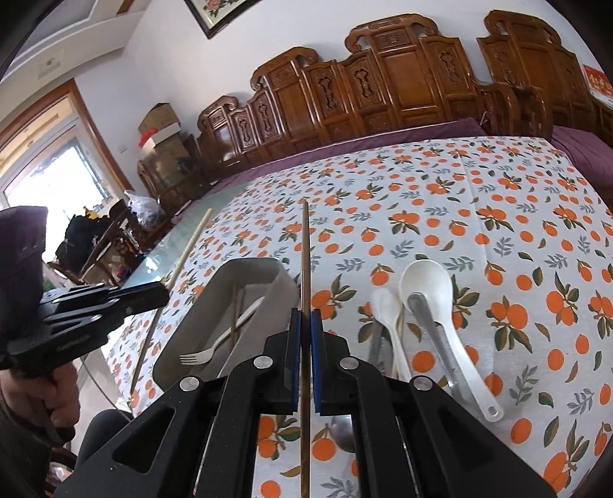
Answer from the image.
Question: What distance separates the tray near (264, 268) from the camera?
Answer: 13 inches

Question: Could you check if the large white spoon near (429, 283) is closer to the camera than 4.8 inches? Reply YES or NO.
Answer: NO

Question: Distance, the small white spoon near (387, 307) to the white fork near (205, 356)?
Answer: 9 inches

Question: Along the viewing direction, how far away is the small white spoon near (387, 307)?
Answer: 9 inches

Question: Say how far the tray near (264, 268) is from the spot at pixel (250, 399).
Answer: 10 inches

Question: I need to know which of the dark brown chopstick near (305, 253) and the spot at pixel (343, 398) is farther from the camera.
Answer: the dark brown chopstick near (305, 253)

